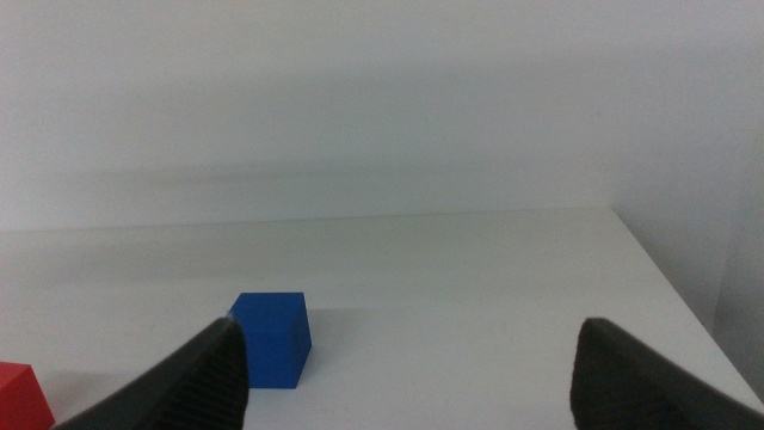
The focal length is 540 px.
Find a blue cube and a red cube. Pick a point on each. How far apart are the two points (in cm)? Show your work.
Blue cube: at (271, 338), depth ≈ 37.3 cm
Red cube: at (22, 394), depth ≈ 34.4 cm
Offset across the image ≈ 15.7 cm
Depth offset = 37.3 - 34.4 = 2.9 cm
Distance = √(offset across the image² + depth offset²) = √(15.7² + 2.9²) = 16.0 cm
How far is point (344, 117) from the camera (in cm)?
61.3
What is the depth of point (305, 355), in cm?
41.4
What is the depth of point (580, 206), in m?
0.636
